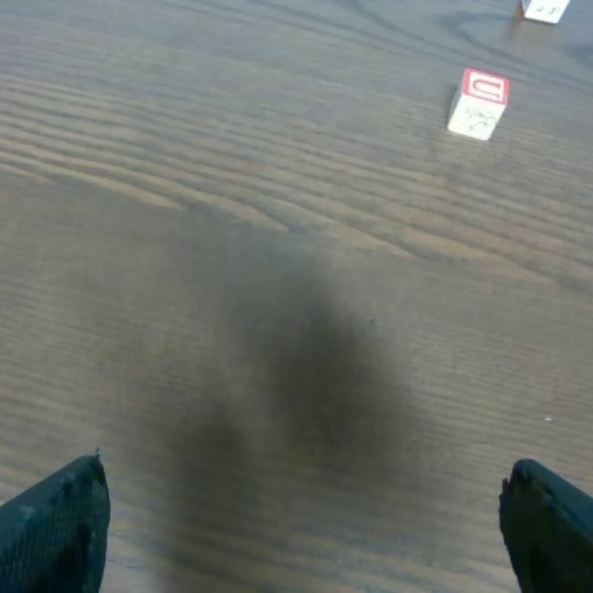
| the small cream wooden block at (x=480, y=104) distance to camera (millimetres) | 346 |
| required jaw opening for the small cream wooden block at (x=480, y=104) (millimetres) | 32 |
